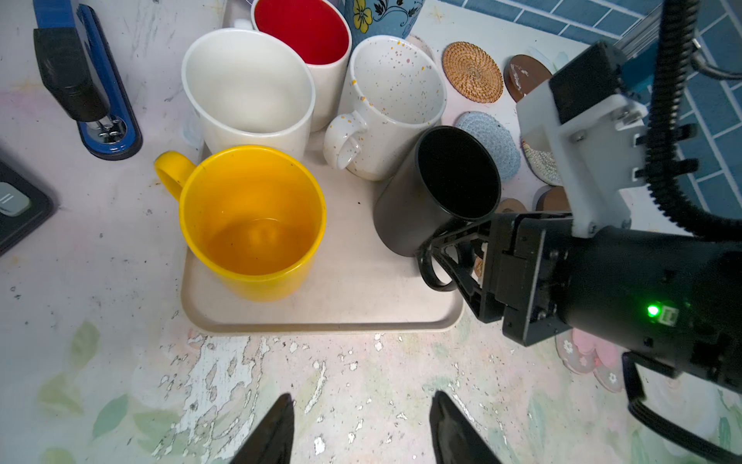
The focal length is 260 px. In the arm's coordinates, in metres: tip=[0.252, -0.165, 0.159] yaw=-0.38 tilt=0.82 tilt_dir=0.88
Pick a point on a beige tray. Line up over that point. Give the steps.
Beige tray: at (364, 290)
Where the gripper would land: (304, 367)
Offset right in the picture ≈ 0.055 m
Offset up in the picture ≈ 0.066 m
Picture right, in the arm's axes = (cos(yaw), sin(yaw)) = (cos(-0.38), sin(-0.38)) = (0.929, -0.371)
Picture up, in the arm's axes = (-sin(yaw), cos(yaw)) = (0.371, 0.929)
Move = offset right · picture right + offset up · picture up = 0.055 · (0.929, -0.371) + 0.066 · (0.371, 0.929) = (0.076, 0.041) m
Goal = tip + move = (0.252, -0.165) + (0.076, 0.041) = (0.328, -0.124) m
Distance to move = √(0.076² + 0.041²) = 0.086 m
Lined up before the move (within 0.02 m)? 0.086 ≥ 0.02, so no
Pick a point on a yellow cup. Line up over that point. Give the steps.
Yellow cup: at (248, 186)
Where the gripper would land: (304, 367)
Offset right in the picture ≈ -0.057 m
Offset up in the picture ≈ 0.124 m
Picture right, in the arm's axes = (cos(yaw), sin(yaw)) = (cos(-0.38), sin(-0.38)) = (0.929, -0.371)
Picture up, in the arm's axes = (-sin(yaw), cos(yaw)) = (0.371, 0.929)
Move = offset right · picture right + offset up · picture up = -0.057 · (0.929, -0.371) + 0.124 · (0.371, 0.929) = (-0.007, 0.136) m
Goal = tip + move = (0.252, -0.165) + (-0.007, 0.136) = (0.245, -0.029) m
Distance to move = √((-0.007)² + 0.136²) = 0.136 m
Lined up before the move (within 0.02 m)? 0.136 ≥ 0.02, so no
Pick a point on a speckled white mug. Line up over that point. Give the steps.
Speckled white mug: at (392, 99)
Where the gripper would land: (304, 367)
Offset right in the picture ≈ 0.074 m
Offset up in the picture ≈ 0.255 m
Picture right, in the arm's axes = (cos(yaw), sin(yaw)) = (cos(-0.38), sin(-0.38)) = (0.929, -0.371)
Picture up, in the arm's axes = (-sin(yaw), cos(yaw)) = (0.371, 0.929)
Move = offset right · picture right + offset up · picture up = 0.074 · (0.929, -0.371) + 0.255 · (0.371, 0.929) = (0.163, 0.209) m
Goal = tip + move = (0.252, -0.165) + (0.163, 0.209) = (0.415, 0.044) m
Distance to move = √(0.163² + 0.209²) = 0.265 m
Lined up before the move (within 0.02 m)? 0.265 ≥ 0.02, so no
